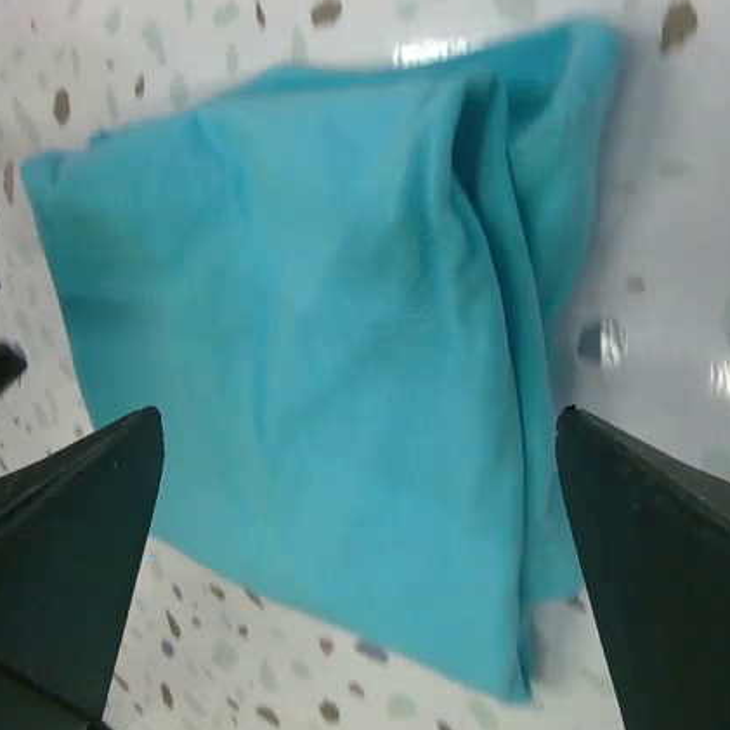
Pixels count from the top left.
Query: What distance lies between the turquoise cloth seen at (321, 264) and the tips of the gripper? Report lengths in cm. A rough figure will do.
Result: 8cm away.
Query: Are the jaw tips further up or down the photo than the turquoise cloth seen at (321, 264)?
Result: In the photo, the jaw tips appear further down.
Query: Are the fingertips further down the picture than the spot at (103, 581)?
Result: No.
